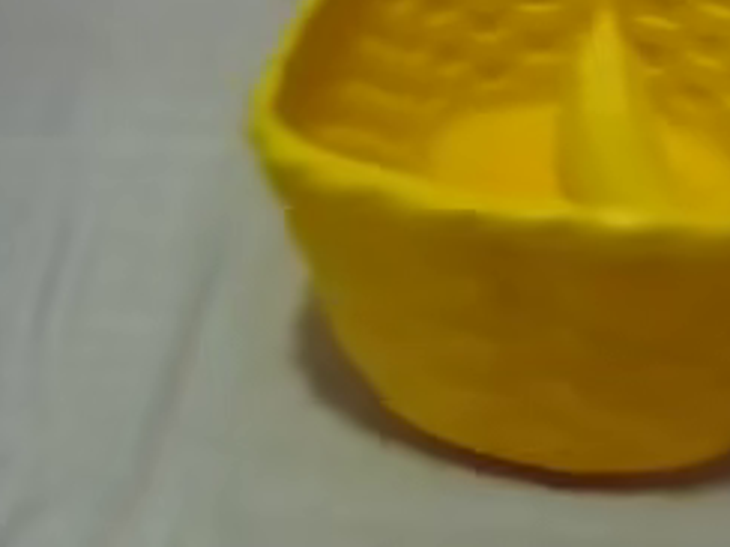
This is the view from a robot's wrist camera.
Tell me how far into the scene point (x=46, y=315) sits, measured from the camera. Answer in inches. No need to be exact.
16 in.
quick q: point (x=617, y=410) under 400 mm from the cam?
Yes.
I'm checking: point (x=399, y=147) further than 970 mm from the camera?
No.
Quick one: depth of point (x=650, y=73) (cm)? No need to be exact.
46 cm.
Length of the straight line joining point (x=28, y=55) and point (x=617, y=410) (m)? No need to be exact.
0.36 m.
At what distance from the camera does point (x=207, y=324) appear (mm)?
396 mm.
